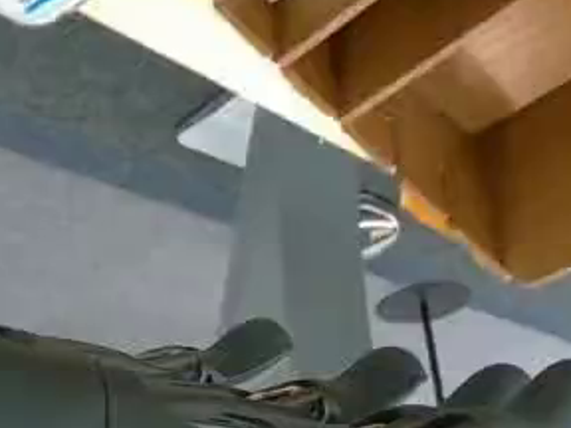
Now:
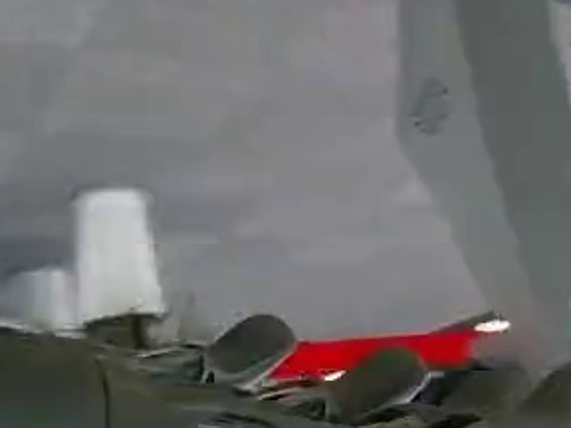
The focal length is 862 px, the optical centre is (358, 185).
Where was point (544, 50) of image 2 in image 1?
[355, 323]
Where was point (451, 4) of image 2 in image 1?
[277, 271]
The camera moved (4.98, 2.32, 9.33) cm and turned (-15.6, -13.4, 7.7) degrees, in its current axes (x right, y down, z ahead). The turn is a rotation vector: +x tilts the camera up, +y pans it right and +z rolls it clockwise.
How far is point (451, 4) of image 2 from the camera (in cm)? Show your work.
In image 1: (277, 271)
Lens distortion: small
Without the rotation = (277, 271) rotated by (15.6, 13.4, -7.7) degrees = (477, 30)
Parallax in x = 477 − 451 = 26 px
Pixels from centre = 477 − 358 = 119 px
Depth = (focal length × move right − pixels from centre × move ahead) / parallax = (862 × 4.98 − 119 × 9.33) / 26 = (4292.76 − 1110.27) / 26 = 3182.49 / 26 = 122.4 cm
